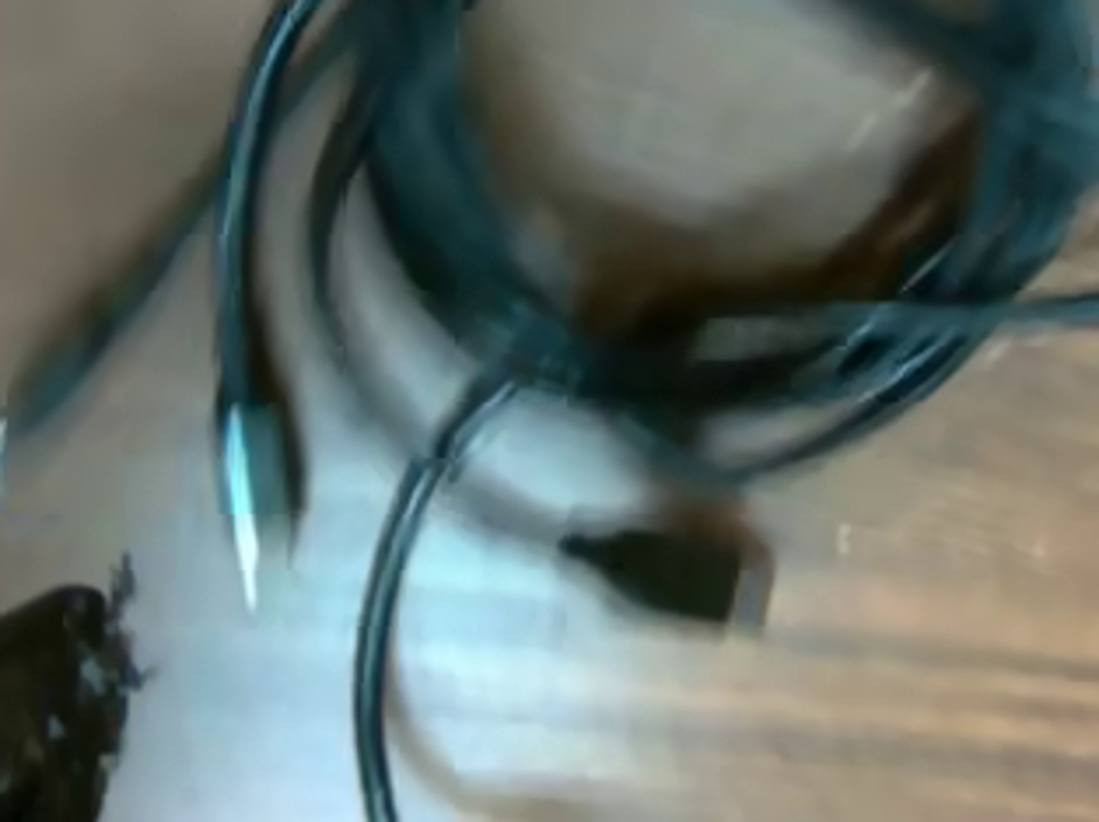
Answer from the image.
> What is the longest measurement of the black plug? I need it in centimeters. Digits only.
3.0
